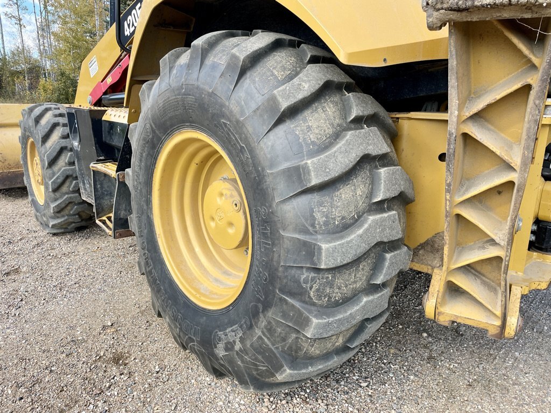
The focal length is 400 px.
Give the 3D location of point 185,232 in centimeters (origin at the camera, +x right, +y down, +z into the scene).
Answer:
(-49, 14, 219)

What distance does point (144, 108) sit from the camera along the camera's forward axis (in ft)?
6.59

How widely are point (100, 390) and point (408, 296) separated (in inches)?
73.1

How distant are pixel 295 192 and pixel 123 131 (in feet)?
7.52

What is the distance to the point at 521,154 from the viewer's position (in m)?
1.14

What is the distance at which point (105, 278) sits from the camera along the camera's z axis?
3.11 m

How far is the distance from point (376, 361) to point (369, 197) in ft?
3.53

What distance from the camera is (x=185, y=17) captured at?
2354mm

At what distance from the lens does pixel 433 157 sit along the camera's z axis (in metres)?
1.54

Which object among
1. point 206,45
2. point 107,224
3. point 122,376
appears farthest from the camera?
point 107,224

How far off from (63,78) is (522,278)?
20.5 metres

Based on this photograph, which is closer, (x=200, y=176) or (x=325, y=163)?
(x=325, y=163)

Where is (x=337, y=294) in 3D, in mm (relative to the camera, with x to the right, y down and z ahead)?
(213, 301, 1376)

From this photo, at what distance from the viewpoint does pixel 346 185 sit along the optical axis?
4.34ft

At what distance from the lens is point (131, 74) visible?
2.47 m

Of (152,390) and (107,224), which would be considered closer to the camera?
(152,390)

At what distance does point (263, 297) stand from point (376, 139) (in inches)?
27.4

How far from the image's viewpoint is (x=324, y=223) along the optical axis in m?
1.32

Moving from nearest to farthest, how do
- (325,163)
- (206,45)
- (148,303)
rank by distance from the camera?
(325,163) → (206,45) → (148,303)

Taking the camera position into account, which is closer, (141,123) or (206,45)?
(206,45)

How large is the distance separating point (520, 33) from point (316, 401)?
1.58m

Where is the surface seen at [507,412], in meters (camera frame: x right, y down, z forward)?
(0.99, 0.88, 1.72)

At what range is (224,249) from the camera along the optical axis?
207 centimetres
